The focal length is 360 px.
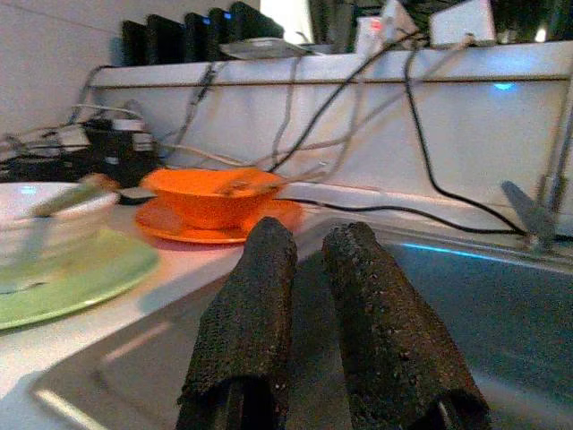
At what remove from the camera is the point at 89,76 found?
31.77 inches

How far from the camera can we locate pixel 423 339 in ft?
0.20

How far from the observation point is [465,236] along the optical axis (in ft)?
1.56

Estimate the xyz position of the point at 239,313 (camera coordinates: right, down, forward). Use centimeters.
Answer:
(-0.8, 1.8, 6.4)

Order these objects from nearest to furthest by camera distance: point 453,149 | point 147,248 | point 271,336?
1. point 271,336
2. point 147,248
3. point 453,149

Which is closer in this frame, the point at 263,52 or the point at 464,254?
the point at 464,254

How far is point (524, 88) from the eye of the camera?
44.3 cm

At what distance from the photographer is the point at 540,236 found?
0.39 meters

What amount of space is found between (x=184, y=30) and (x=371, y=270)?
2.632ft

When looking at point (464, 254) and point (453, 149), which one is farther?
point (453, 149)

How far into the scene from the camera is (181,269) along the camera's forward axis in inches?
13.58

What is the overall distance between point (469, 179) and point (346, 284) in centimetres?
48.4

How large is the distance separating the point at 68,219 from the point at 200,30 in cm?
60.7

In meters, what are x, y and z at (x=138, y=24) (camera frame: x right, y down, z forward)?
(-0.329, -0.421, 0.809)

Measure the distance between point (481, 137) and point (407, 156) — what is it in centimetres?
9.7

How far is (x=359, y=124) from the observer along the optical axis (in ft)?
1.76

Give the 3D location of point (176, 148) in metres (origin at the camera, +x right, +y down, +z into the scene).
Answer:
(-0.218, -0.127, 0.728)

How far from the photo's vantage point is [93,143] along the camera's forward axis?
26.52 inches

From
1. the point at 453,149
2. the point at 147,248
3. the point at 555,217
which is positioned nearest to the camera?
the point at 147,248

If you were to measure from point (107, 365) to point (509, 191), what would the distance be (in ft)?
1.37

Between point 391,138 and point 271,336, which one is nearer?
point 271,336

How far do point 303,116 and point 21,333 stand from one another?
464 mm

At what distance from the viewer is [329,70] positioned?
531mm
